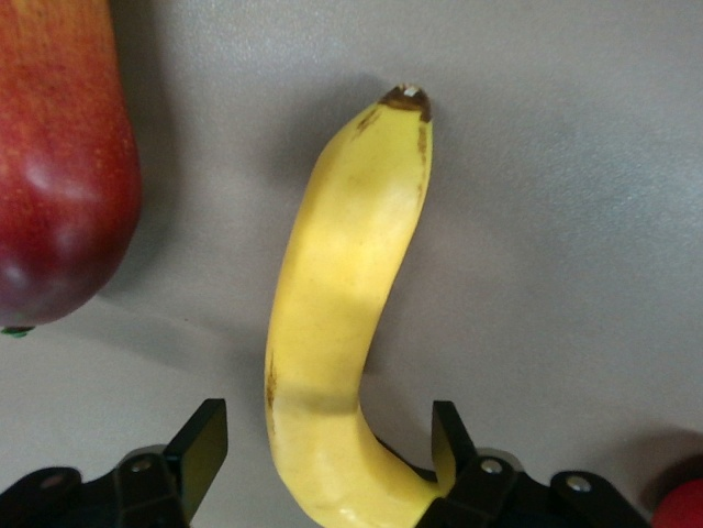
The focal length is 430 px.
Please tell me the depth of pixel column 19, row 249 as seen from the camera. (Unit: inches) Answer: Pixel column 19, row 249 sits about 4.3 inches away.
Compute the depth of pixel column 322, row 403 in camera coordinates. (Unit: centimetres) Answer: It's roughly 14.5 centimetres from the lens.
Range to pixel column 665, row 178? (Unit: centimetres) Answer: Estimated at 15.0 centimetres.
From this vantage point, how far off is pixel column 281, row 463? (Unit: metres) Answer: It's 0.158 metres away.
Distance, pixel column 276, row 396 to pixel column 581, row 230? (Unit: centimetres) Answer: That's roughly 12.6 centimetres.
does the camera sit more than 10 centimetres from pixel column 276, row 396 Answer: Yes.
